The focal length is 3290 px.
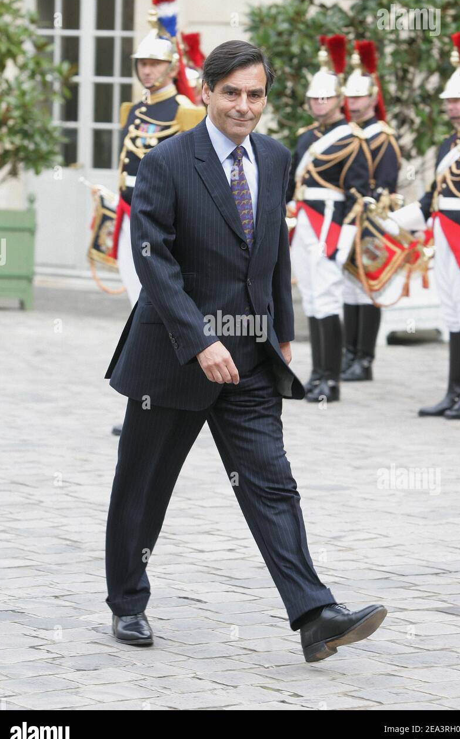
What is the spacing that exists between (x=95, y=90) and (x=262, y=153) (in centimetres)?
2452

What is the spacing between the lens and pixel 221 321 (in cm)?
880

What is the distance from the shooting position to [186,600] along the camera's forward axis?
33.7ft

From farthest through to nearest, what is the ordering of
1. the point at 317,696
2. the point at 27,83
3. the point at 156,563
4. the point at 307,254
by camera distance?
1. the point at 27,83
2. the point at 307,254
3. the point at 156,563
4. the point at 317,696

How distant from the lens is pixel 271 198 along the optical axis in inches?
354

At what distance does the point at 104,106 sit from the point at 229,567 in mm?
22546

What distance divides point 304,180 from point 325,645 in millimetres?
11547

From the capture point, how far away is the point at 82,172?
33493 millimetres

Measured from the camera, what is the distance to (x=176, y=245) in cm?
886

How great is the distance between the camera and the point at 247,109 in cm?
871

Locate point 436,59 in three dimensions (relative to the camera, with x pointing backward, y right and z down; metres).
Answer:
(-25.03, 1.57, -2.36)

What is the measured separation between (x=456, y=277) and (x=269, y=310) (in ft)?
31.6

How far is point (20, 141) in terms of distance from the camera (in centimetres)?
2853

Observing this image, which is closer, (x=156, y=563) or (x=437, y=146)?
(x=156, y=563)

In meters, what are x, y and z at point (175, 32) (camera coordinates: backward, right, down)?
(-17.60, -0.29, -1.81)

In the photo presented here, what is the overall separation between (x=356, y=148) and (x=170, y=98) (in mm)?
3730

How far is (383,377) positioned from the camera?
2201cm

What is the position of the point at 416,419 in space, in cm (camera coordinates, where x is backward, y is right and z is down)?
(-1834, 104, 28)

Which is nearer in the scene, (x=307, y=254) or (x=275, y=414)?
(x=275, y=414)

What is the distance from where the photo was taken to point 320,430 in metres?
17.4

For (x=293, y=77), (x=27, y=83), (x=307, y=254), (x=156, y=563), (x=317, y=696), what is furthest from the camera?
(x=27, y=83)

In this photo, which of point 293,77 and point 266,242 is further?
point 293,77

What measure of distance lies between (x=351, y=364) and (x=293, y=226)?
2.41 m
